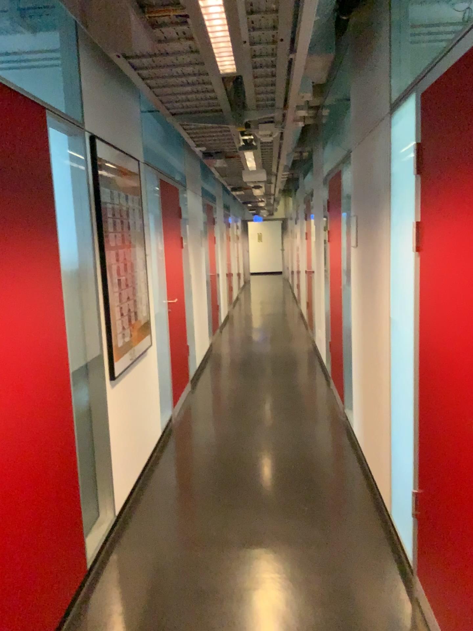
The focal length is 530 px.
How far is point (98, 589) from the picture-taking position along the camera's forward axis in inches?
96.2

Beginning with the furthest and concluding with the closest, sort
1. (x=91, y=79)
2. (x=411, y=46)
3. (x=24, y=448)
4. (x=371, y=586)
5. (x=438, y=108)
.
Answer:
(x=91, y=79) → (x=411, y=46) → (x=371, y=586) → (x=24, y=448) → (x=438, y=108)

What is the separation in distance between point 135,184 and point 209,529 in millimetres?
2197

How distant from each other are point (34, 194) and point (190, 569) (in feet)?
6.12

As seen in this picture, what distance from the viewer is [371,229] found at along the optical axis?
122 inches

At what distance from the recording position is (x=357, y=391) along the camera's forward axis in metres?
3.65

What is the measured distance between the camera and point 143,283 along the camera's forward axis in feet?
12.2

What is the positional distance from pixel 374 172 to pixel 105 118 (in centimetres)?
154

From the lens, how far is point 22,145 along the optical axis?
6.24 feet

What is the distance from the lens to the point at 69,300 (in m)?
2.39

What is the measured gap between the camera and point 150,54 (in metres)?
2.06

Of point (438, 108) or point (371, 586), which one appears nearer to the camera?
point (438, 108)

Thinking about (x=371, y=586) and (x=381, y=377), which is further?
(x=381, y=377)

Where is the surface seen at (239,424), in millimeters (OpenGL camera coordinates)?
(30, -981, -4477)

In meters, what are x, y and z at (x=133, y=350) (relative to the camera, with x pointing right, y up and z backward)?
(-0.65, -0.26, -3.36)

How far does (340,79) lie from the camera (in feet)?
10.3

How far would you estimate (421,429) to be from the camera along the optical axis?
1.99 m

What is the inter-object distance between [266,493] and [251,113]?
2280 mm

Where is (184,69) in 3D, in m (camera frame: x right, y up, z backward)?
(-0.21, 1.01, -2.21)

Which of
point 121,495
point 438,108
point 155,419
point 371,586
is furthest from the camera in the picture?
point 155,419

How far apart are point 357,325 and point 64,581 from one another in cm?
234

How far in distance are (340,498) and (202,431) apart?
148 centimetres

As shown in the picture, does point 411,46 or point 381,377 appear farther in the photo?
point 381,377
